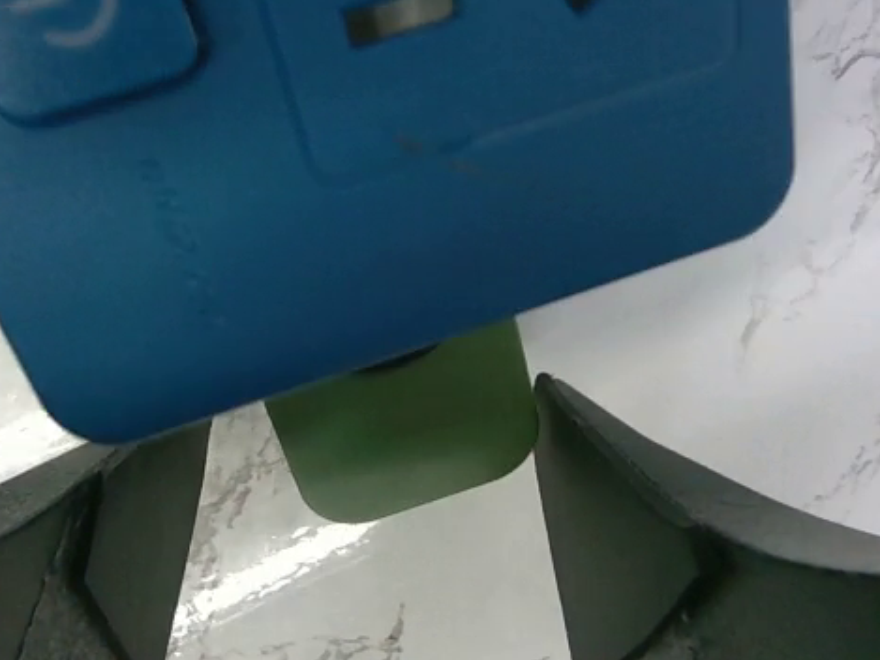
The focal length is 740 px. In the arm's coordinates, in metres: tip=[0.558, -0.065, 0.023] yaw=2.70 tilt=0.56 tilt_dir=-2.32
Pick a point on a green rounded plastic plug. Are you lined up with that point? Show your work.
Green rounded plastic plug: at (409, 420)
Spot straight below the gripper: (364, 401)
Offset right in the image ≈ 0.004 m
Offset up in the image ≈ 0.008 m (measured in the arm's xy plane; from this camera angle, the point appears below the landing spot)
Image right, in the arm's axes = (cos(yaw), sin(yaw)) = (cos(2.70), sin(2.70)) = (-0.904, 0.427)
Image up, in the arm's axes = (-sin(yaw), cos(yaw)) = (-0.427, -0.904)
Move = offset right · image right + offset up · image up = 0.004 · (-0.904, 0.427) + 0.008 · (-0.427, -0.904) = (-0.007, -0.006) m
Target = tip + move = (0.558, -0.065) + (-0.007, -0.006) = (0.551, -0.071) m
Length of the move = √((-0.007)² + (-0.006)²) = 0.009 m
Lined up (within 0.02 m)? 0.009 < 0.02, so yes
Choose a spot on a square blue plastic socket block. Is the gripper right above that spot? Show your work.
Square blue plastic socket block: at (325, 139)
Spot straight below the gripper: (364, 401)
Offset right in the image ≈ -0.017 m
Offset up in the image ≈ 0.062 m
Image right, in the arm's axes = (cos(yaw), sin(yaw)) = (cos(2.70), sin(2.70)) = (-0.904, 0.427)
Image up, in the arm's axes = (-sin(yaw), cos(yaw)) = (-0.427, -0.904)
Move = offset right · image right + offset up · image up = -0.017 · (-0.904, 0.427) + 0.062 · (-0.427, -0.904) = (-0.011, -0.063) m
Target = tip + move = (0.558, -0.065) + (-0.011, -0.063) = (0.547, -0.128) m
Length of the move = √((-0.011)² + (-0.063)²) = 0.064 m
Lined up (within 0.02 m)? 0.064 ≥ 0.02, so no
